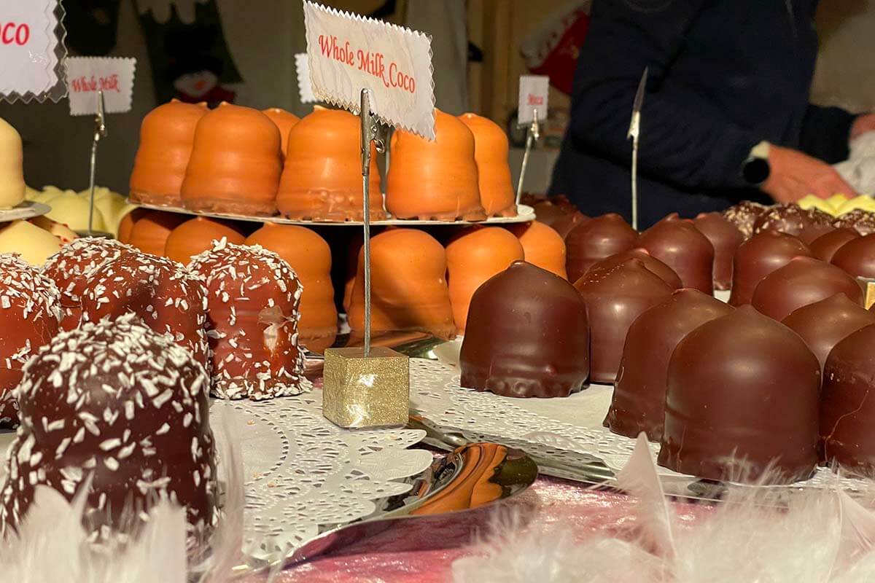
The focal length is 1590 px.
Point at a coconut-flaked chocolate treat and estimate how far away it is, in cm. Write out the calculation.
Position in the image: (251, 321)
Edges: (237, 245), (267, 398)
Span in pixels = √((267 - 237)² + (398 - 245)²) = 156 px
Physical span ≈ 7.5 cm
Distance from the camera = focal length · physical span / span in pixels = 1590 · 7.5 / 156 = 76.4 cm
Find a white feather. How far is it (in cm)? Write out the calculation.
Position in the image: (647, 498)
Edges: (638, 435), (665, 554)
Span in pixels = √((665 - 638)² + (554 - 435)²) = 122 px
Physical span ≈ 4.6 cm
Distance from the camera = focal length · physical span / span in pixels = 1590 · 4.6 / 122 = 60.0 cm
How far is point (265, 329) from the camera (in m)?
0.776
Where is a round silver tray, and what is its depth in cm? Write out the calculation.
Position in the image: (520, 218)
Edges: (131, 204), (534, 218)
Span in pixels = √((534 - 131)² + (218 - 204)²) = 403 px
Physical span ≈ 25.2 cm
Distance from the camera = focal length · physical span / span in pixels = 1590 · 25.2 / 403 = 99.4 cm
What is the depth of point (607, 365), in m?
0.810
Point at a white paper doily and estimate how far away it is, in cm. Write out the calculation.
Position in the image: (543, 425)
Edges: (410, 386), (858, 487)
Span in pixels = √((858 - 410)² + (487 - 386)²) = 459 px
Physical span ≈ 21.4 cm
Distance from the camera = focal length · physical span / span in pixels = 1590 · 21.4 / 459 = 74.1 cm
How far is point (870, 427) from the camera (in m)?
0.676
